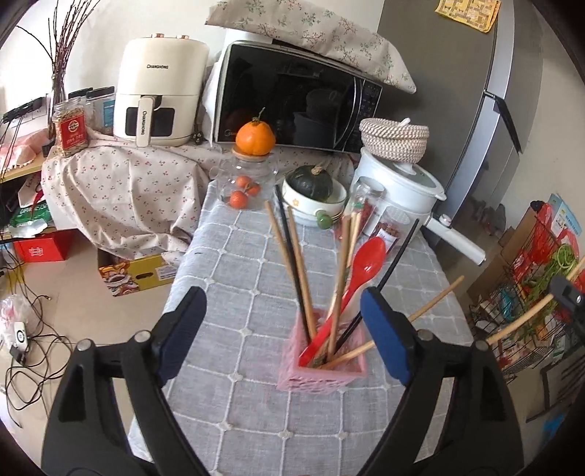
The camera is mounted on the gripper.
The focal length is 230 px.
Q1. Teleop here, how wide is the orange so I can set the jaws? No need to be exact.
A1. 3 inches

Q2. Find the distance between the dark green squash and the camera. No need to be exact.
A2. 19 inches

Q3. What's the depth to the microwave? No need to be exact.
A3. 19 inches

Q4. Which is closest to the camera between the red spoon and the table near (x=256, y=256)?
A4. the red spoon

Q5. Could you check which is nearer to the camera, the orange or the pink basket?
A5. the pink basket

